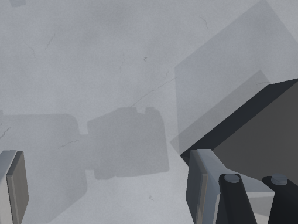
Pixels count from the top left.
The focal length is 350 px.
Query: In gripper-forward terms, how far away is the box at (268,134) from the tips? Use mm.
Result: 43 millimeters.
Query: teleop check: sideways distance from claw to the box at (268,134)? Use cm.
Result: 8.3 centimeters to the right.
